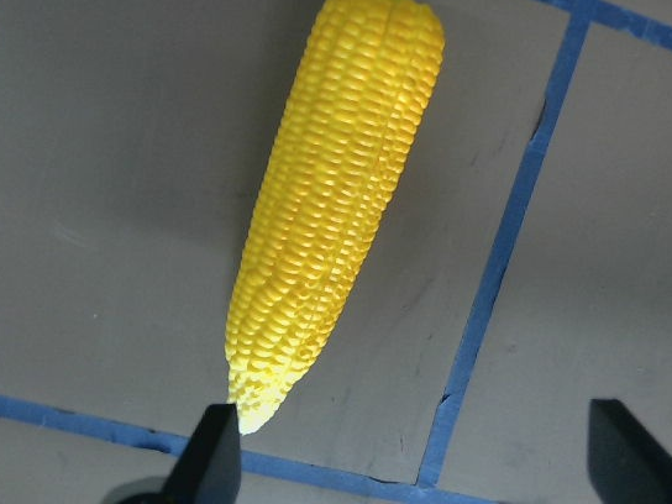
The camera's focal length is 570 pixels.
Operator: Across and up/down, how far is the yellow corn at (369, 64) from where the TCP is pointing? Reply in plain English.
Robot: Translate 0 inches left and 4 inches up.
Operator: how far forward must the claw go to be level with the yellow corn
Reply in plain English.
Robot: Something like 2 inches.
